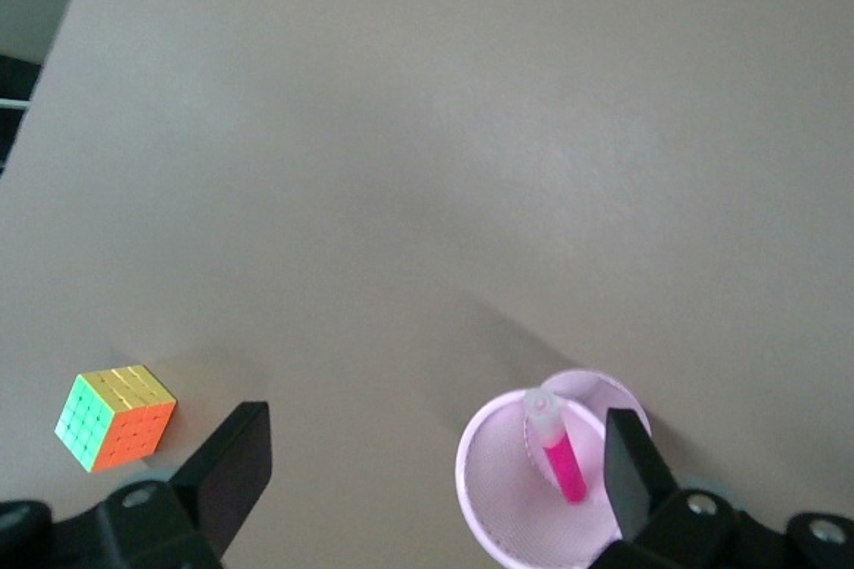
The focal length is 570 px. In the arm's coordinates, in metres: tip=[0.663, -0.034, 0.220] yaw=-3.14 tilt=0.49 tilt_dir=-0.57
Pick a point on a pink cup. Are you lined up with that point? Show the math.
Pink cup: pixel (473, 484)
Where the gripper would land: (594, 375)
Offset right in the picture ≈ -0.052 m
Offset up in the picture ≈ -0.051 m
Picture right, in the arm's axes = (cos(yaw), sin(yaw)) = (cos(-3.14), sin(-3.14)) = (-1.000, -0.002)
Picture up, in the arm's axes = (-sin(yaw), cos(yaw)) = (0.002, -1.000)
Move = offset right · picture right + offset up · picture up = -0.052 · (-1.000, -0.002) + (-0.051) · (0.002, -1.000) = (0.052, 0.051) m
New position = tip + move = (0.663, -0.034) + (0.052, 0.051) = (0.715, 0.017) m
Distance to move = √(0.052² + 0.051²) = 0.073 m
Lined up (within 0.02 m)? 0.073 ≥ 0.02, so no
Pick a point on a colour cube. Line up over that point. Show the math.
Colour cube: pixel (116, 417)
Where the gripper would land: (594, 375)
Offset right in the picture ≈ -0.390 m
Offset up in the picture ≈ -0.039 m
Picture right, in the arm's axes = (cos(yaw), sin(yaw)) = (cos(-3.14), sin(-3.14)) = (-1.000, -0.002)
Picture up, in the arm's axes = (-sin(yaw), cos(yaw)) = (0.002, -1.000)
Move = offset right · picture right + offset up · picture up = -0.390 · (-1.000, -0.002) + (-0.039) · (0.002, -1.000) = (0.390, 0.040) m
New position = tip + move = (0.663, -0.034) + (0.390, 0.040) = (1.053, 0.006) m
Distance to move = √(0.390² + 0.040²) = 0.392 m
Lined up to begin with (within 0.02 m)? 0.392 ≥ 0.02, so no
